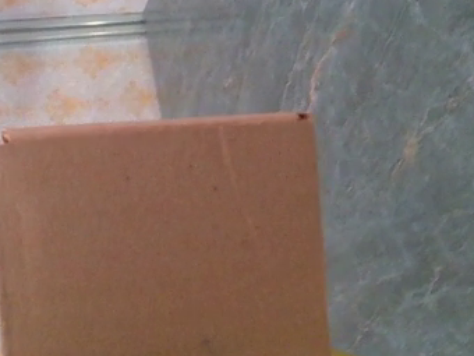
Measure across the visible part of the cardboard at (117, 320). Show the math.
Physical size ≈ 3.9 cm
Opposite edges: (2, 328), (326, 306)
Apparent size = √((326 - 2)² + (328 - 306)²) = 325 px
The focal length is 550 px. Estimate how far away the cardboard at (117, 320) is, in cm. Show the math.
Distance = focal length · physical size / apparent size = 550 · 3.9 / 325 = 6.6 cm
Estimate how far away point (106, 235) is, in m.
0.064
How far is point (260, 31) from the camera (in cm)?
49.5
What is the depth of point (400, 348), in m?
0.362
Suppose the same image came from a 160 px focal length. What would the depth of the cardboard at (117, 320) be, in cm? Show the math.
Distance = focal length · physical size / apparent size = 160 · 3.9 / 325 = 1.9 cm
